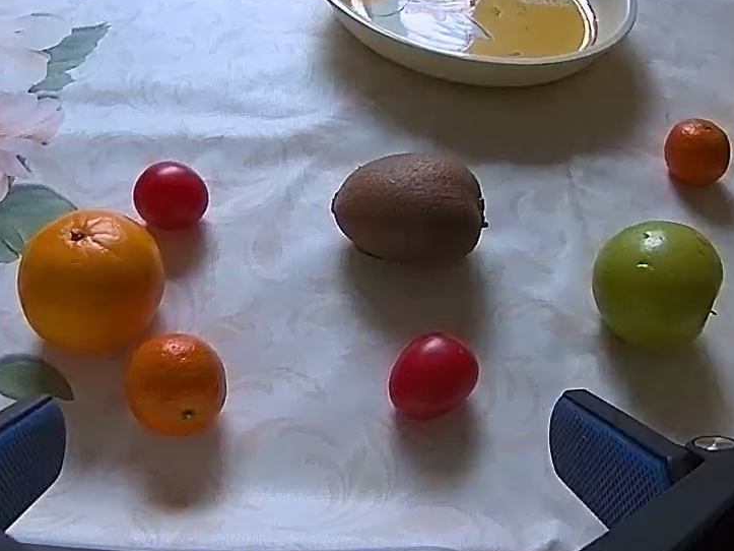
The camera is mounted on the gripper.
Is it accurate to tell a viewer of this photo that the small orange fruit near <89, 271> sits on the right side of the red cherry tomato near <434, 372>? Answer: no
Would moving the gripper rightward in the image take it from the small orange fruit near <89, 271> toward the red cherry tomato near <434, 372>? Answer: yes
